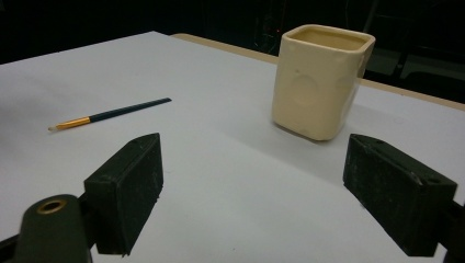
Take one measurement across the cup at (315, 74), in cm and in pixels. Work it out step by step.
Real size ≈ 13.0 cm
Endpoints: (295, 132), (332, 27)
Size in the image = sqrt((332 - 295)^2 + (132 - 27)^2) = 111 px
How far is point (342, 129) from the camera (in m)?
0.304
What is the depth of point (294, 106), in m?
0.267
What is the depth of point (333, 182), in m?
0.233
